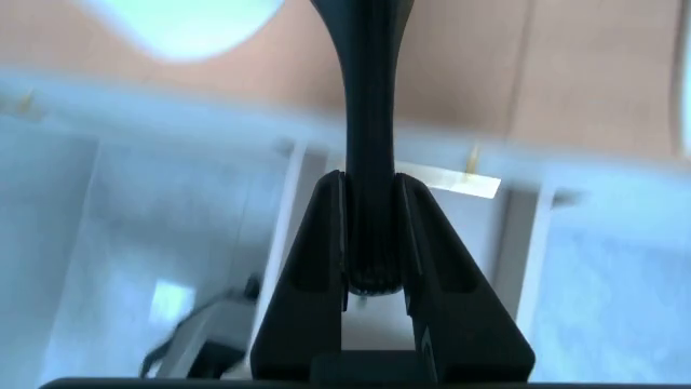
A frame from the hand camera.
farther object (pixel (130,335) | pixel (677,350)) ... pixel (130,335)
pixel (257,249)/pixel (549,313) closer to camera ... pixel (549,313)
pixel (516,36) observed depth (cm) ... 23.9
farthest of pixel (159,277) and pixel (608,96) ... pixel (159,277)
3D distance between pixel (130,335) and pixel (159,277) (cm) ... 22.0
